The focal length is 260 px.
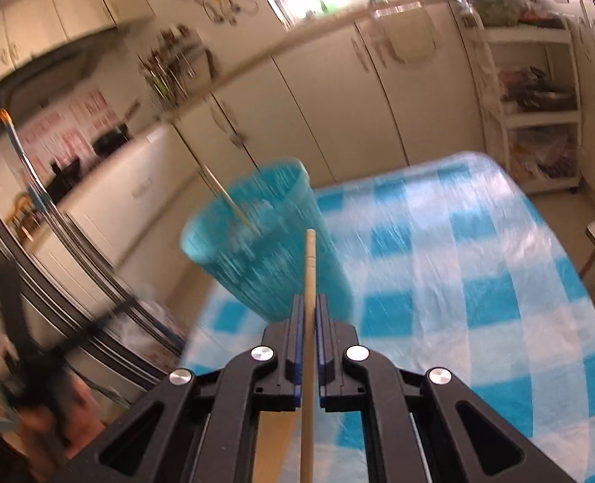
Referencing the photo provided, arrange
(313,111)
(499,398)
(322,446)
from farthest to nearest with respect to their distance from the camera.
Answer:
(313,111)
(322,446)
(499,398)

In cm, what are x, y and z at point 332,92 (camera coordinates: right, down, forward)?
(13.4, -59.9, 92.7)

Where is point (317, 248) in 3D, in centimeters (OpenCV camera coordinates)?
(1.6, 0.6, 21.6)

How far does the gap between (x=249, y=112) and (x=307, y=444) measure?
49.03 inches

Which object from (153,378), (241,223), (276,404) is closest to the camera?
(276,404)

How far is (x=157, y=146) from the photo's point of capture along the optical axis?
3.823ft

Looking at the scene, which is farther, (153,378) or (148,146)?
(148,146)

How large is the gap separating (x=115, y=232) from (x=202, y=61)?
48.78 inches

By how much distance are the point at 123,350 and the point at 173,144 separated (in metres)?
1.163

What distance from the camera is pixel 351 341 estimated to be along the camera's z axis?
3.54 inches

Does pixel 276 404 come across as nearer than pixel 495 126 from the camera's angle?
Yes

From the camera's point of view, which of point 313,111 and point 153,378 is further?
point 313,111

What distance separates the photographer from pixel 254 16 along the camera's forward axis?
1.138 metres

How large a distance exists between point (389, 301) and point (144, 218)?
119.3cm

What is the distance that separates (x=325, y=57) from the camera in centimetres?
82.7

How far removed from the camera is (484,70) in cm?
54.2

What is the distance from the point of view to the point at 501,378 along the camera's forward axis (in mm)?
143

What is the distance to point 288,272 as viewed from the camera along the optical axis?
0.204 m

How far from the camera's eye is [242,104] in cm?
108.1

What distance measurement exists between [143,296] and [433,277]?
3.531 ft

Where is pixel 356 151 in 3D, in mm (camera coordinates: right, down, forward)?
(258, -399, 1099)

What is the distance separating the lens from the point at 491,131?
0.680 metres

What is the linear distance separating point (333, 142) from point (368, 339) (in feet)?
3.333
